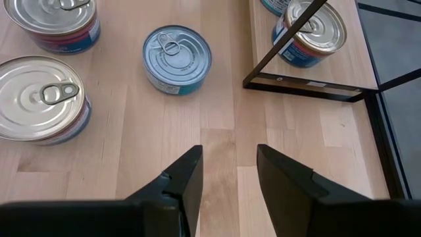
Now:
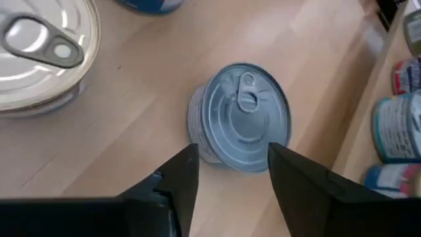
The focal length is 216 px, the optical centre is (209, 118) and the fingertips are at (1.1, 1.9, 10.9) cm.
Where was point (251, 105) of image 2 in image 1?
[175, 49]
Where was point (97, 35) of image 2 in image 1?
[75, 73]
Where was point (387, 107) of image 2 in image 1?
out of view
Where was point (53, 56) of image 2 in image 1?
[67, 94]
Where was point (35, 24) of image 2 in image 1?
[50, 87]
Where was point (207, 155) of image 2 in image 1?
[170, 89]
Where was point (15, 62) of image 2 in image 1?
[56, 108]
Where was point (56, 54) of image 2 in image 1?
[67, 92]
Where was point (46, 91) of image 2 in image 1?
[74, 113]
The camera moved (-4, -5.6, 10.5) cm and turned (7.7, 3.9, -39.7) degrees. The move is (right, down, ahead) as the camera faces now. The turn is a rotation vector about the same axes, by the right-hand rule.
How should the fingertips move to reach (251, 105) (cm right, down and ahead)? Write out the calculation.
Same point in image 1: (175, 49)
Lens distortion: small
Without the rotation = (175, 49) rotated by (-7.7, -3.9, 39.7) degrees = (204, 67)
Disparity in x = 204 - 251 = -47 px
Pixels from centre = 204 - 209 = -5 px
Depth = (focal length × move right - pixels from centre × move ahead) / disparity = (216 × (-4) - (-5) × 10.5) / (-47) = (-864 - (-52.5)) / (-47) = -811.5 / (-47) = 17.3 cm
Right of the camera = (x - centre x) × depth / focal length = (251 - 209) × 17.3 / 216 = 3.4 cm
Down from the camera = (y - centre y) × depth / focal length = (105 - 118) × 17.3 / 216 = -1.0 cm
Offset = (right, down, depth) - fingertips = (3.4, -1.0, 17.3) - (1.1, 1.9, 10.9) = (2.3, -2.9, 6.4) cm
Is that point where the fingertips would close? no
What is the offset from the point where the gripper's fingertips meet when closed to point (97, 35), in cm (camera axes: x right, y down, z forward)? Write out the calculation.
Same point in image 1: (75, 73)
Lens distortion: small, but there's too little parallax to triangulate reliably
Depth by eye ≈ 11.3 cm
Right of the camera ≈ -6.0 cm
Down from the camera ≈ -4.4 cm
Offset = (right, down, depth) - fingertips = (-6.0, -4.4, 11.3) - (1.1, 1.9, 10.9) = (-7.1, -6.3, 0.4) cm
Is that point where the fingertips would close? no
